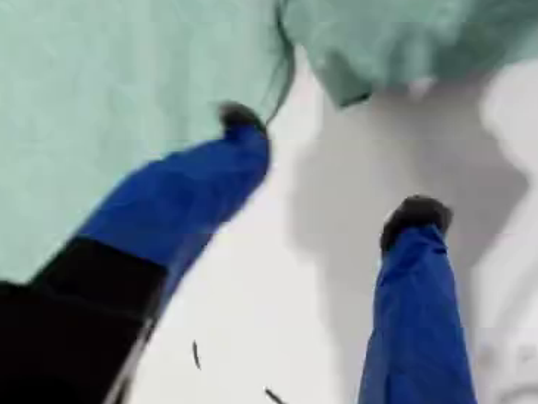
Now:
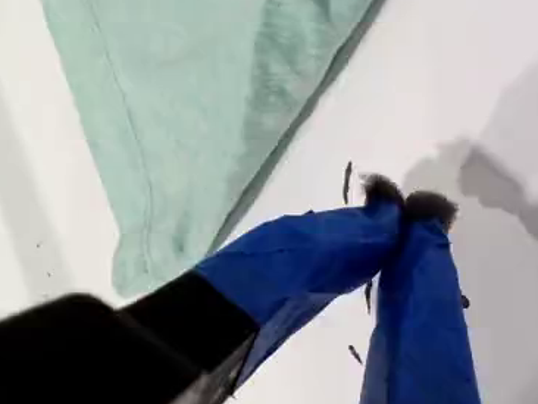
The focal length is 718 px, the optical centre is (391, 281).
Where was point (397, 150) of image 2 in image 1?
[253, 304]
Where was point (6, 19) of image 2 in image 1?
out of view
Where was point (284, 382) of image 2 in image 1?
out of view
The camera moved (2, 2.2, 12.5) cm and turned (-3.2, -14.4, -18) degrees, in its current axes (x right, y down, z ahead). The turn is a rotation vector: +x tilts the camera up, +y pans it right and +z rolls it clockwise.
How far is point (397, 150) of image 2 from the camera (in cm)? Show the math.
In image 1: (253, 304)
Lens distortion: small
Without the rotation = (253, 304) rotated by (3.2, 14.4, 18) degrees = (438, 249)
Disparity in y = 249 - 150 = 99 px
Pixels from centre = 249 - 281 = -32 px
Depth = (focal length * move down - pixels from centre * move ahead) / disparity = (718 * 2.2 - (-32) * 12.5) / 99 = (1579.6 - (-400)) / 99 = 1979.6 / 99 = 20.0 cm
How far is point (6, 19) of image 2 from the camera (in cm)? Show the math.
In image 1: out of view, so can't triangulate
Estimated depth ≈ 33.9 cm
